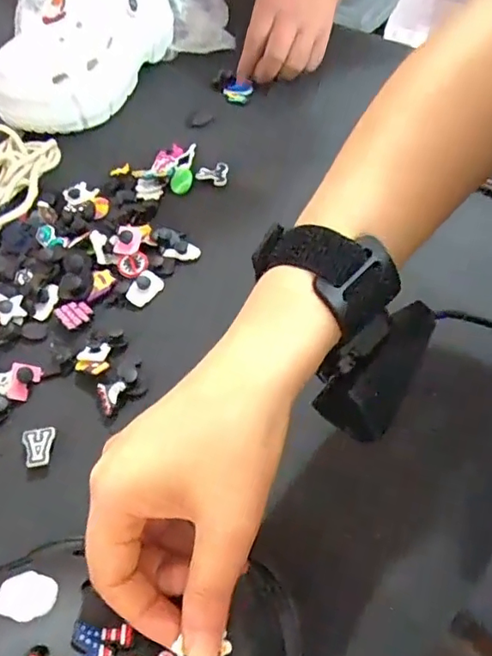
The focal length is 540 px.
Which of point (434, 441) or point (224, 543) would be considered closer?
point (224, 543)

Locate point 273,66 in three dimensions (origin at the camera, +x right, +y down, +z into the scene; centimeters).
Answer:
(2.7, -26.2, 54.1)

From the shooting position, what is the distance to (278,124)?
2.001 ft

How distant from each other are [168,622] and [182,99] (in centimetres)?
53.3

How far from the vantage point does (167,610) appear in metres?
0.216

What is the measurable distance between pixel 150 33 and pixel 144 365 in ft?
1.378

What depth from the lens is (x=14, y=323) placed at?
41.2 cm

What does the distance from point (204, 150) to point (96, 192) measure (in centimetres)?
11.3

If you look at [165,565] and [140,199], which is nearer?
[165,565]

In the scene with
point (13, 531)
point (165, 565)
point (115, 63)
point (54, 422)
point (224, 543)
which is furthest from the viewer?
point (115, 63)

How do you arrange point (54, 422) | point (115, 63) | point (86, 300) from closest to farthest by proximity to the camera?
point (54, 422) → point (86, 300) → point (115, 63)

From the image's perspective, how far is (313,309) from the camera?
0.703 feet

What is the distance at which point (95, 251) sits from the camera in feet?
1.438

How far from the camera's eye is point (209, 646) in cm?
20.7

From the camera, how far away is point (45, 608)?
22.5 centimetres

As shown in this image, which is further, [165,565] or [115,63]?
[115,63]

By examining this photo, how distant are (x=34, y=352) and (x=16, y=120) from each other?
28.5 cm

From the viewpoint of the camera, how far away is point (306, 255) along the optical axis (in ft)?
0.720

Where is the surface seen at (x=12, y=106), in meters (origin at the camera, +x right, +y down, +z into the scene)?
(-0.234, -0.221, 0.536)

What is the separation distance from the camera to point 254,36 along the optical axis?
0.554 metres

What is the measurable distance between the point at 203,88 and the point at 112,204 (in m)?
0.205

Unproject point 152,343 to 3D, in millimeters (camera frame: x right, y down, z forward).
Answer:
(-70, 12, 404)

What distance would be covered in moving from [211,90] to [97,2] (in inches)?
5.58
